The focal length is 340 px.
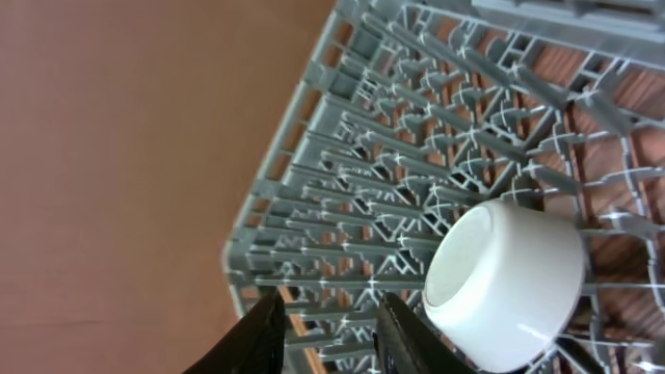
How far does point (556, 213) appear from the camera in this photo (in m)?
0.280

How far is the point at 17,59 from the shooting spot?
36.9 centimetres

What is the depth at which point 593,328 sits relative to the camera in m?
0.247

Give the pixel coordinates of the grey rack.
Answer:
(395,156)

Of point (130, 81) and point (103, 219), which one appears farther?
point (103, 219)

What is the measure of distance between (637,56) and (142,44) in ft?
1.613

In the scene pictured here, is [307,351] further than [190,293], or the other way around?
[190,293]

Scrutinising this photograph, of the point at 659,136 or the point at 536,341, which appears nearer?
the point at 536,341

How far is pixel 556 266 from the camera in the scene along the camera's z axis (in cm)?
19.5

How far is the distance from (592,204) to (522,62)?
0.142 meters

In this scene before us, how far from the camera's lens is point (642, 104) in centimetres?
24.9

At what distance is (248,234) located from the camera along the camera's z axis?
0.568 metres

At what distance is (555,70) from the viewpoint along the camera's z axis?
0.300 meters

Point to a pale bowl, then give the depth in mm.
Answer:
[504, 286], 202 mm

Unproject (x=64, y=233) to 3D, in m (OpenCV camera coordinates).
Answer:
(-0.390, 0.070, 0.492)

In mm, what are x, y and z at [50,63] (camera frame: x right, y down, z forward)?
(-320, -140, 383)

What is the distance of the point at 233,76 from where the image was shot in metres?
0.485

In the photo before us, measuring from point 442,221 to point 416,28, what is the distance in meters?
0.251

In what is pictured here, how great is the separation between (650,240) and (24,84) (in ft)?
1.984
